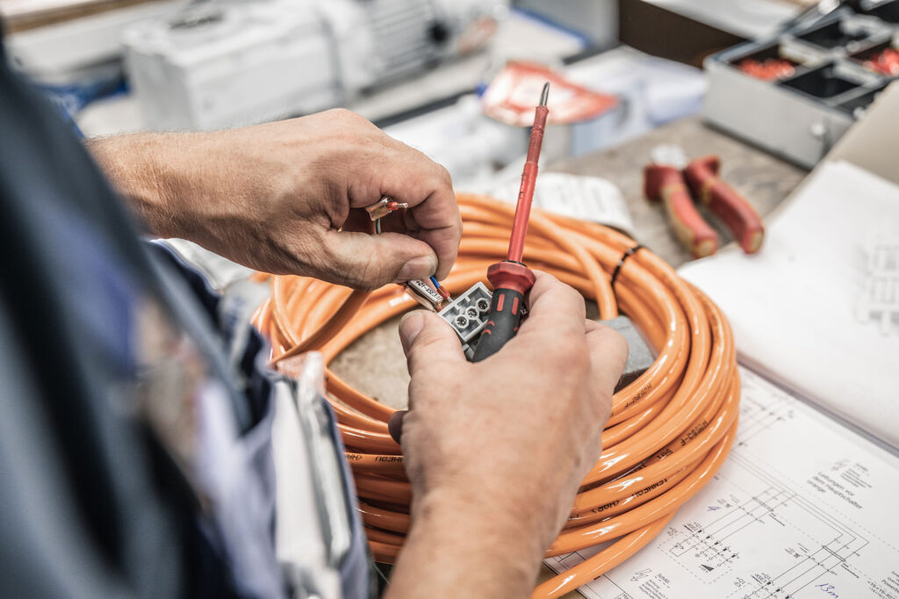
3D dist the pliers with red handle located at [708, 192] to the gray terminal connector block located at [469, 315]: 361 millimetres
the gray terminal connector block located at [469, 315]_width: 25 millimetres
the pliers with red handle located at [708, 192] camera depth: 811 millimetres
